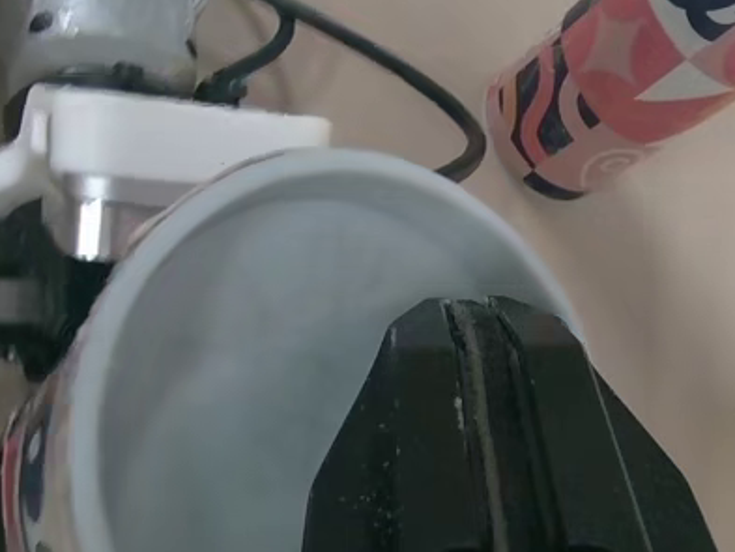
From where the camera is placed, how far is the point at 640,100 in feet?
0.88

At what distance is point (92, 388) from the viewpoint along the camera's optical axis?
0.08 metres

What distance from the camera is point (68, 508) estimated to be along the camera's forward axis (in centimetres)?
7.8

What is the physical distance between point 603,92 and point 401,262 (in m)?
0.20

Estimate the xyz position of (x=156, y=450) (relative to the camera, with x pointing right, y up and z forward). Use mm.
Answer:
(-26, -21, 92)

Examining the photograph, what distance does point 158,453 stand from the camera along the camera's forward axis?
0.303ft

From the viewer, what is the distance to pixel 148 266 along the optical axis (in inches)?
3.28

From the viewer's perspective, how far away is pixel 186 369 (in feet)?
0.31

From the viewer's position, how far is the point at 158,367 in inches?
3.63

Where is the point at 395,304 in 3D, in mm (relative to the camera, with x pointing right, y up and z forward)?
(4, -4, 105)

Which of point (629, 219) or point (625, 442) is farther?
point (629, 219)

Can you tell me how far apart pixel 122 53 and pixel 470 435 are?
15.8 centimetres

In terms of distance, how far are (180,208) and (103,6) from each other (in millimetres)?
129

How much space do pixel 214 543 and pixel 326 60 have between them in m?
0.23

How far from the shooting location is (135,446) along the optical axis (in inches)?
3.53

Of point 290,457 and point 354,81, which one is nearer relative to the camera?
point 290,457

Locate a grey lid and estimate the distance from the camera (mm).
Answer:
(247, 388), 101 mm

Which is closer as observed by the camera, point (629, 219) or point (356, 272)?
point (356, 272)
